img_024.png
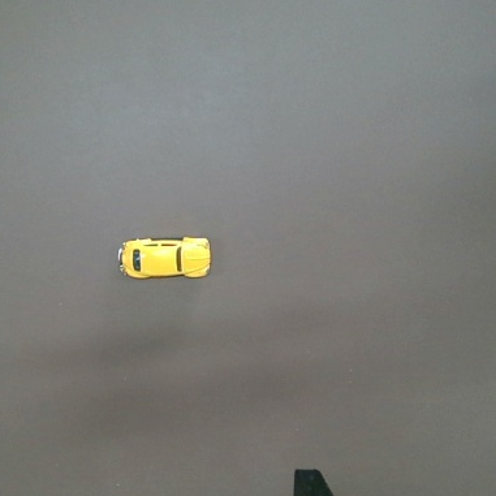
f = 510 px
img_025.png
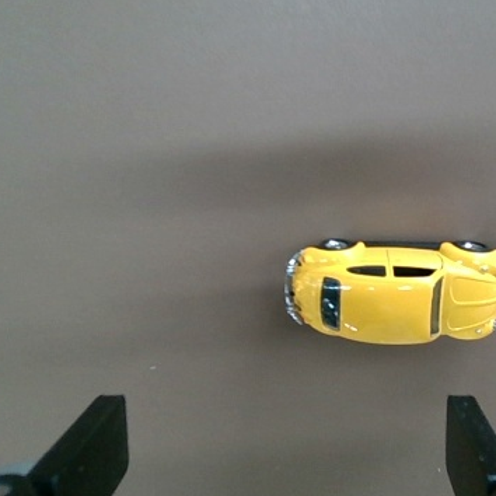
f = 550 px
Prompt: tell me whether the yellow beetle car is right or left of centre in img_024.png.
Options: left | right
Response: left

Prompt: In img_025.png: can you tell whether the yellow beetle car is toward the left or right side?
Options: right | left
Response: right

